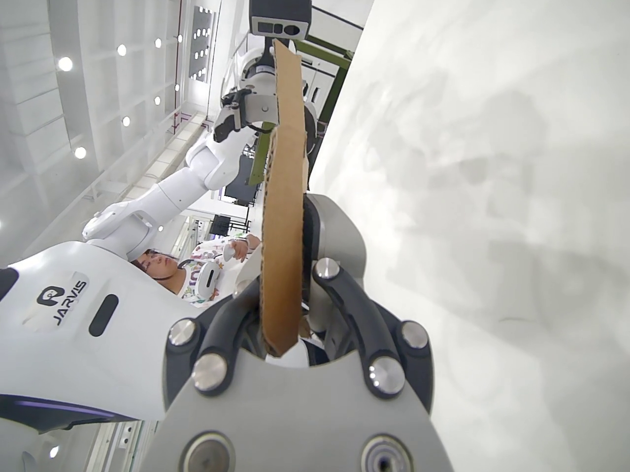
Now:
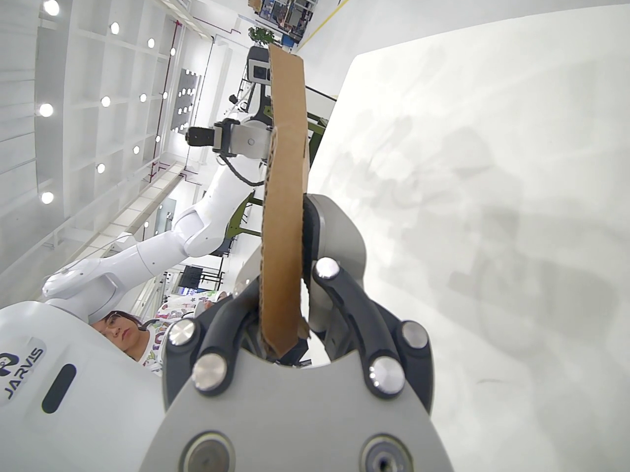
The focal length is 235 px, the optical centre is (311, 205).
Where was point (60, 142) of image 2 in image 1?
[84, 96]
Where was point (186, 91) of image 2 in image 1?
[201, 32]
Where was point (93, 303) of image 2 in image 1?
[130, 241]
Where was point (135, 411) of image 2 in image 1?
hidden
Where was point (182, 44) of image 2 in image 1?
out of view
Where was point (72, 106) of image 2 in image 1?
[90, 57]
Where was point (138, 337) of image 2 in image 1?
[176, 275]
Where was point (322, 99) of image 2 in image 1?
[349, 28]
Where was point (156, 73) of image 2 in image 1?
[169, 14]
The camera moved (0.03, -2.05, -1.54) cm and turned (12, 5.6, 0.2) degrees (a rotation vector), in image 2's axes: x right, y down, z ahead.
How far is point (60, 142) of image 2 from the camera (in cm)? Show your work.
Same point in image 1: (84, 96)
Lens distortion: too large to triangulate
Depth ≈ 342.7 cm
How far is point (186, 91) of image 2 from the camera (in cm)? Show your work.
Same point in image 1: (201, 32)
Lens distortion: too large to triangulate
Depth ≈ 527.2 cm
